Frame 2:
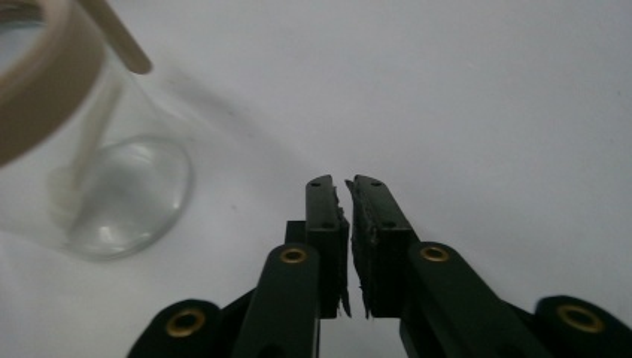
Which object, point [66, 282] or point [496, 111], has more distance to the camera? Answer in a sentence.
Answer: Of point [66, 282] and point [496, 111], the more distant from the viewpoint is point [496, 111].
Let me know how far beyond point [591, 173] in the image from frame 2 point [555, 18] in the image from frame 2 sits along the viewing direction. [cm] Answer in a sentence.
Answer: Point [555, 18] in the image from frame 2 is farther from the camera than point [591, 173] in the image from frame 2 by 5.7 cm.
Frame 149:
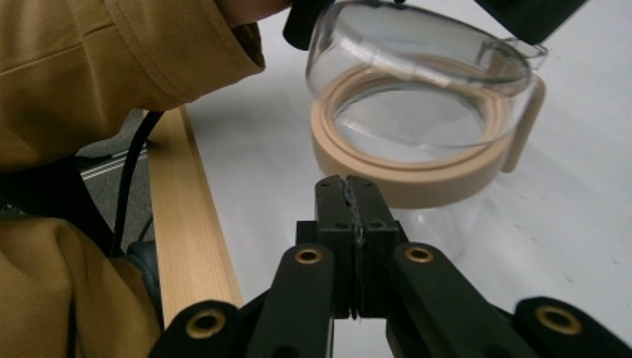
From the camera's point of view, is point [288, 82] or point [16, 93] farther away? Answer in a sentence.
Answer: Depth comparison of point [16, 93] and point [288, 82]: the farther is point [288, 82].
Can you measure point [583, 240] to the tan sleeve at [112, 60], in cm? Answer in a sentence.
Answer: Going straight from point [583, 240] to the tan sleeve at [112, 60] covers 29.5 cm.
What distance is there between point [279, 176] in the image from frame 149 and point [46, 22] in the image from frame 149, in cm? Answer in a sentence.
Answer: Between point [279, 176] in the image from frame 149 and point [46, 22] in the image from frame 149, the distance is 16.8 cm.
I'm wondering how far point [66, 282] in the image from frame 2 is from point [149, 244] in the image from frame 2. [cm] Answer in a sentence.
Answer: From point [149, 244] in the image from frame 2 to point [66, 282] in the image from frame 2 it is 4.3 cm.
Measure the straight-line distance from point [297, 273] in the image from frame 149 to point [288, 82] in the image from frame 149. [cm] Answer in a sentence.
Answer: From point [297, 273] in the image from frame 149 to point [288, 82] in the image from frame 149 it is 28.1 cm.
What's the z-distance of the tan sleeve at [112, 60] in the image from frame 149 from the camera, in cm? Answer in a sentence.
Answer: The picture puts the tan sleeve at [112, 60] in the image from frame 149 at a depth of 19.4 cm.
